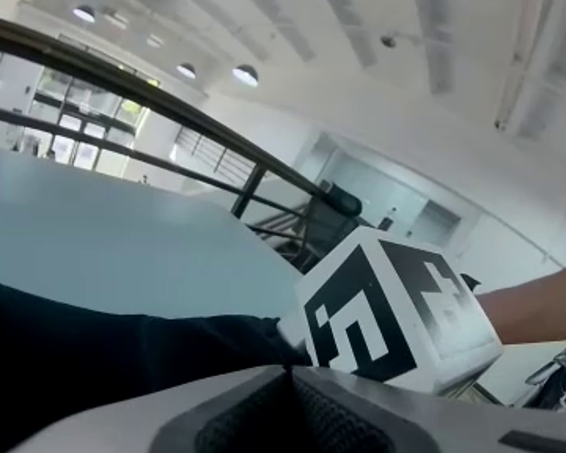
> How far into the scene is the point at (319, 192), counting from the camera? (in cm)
That's 163.2 cm.
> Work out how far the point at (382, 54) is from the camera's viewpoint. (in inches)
The point at (382, 54) sits about 140.7 in away.
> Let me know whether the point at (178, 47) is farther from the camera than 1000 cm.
No.
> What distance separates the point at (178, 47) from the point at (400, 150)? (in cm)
641.4 cm
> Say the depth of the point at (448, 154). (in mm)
I'd say 3447 mm.
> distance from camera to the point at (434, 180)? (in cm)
About 353.7 cm from the camera.
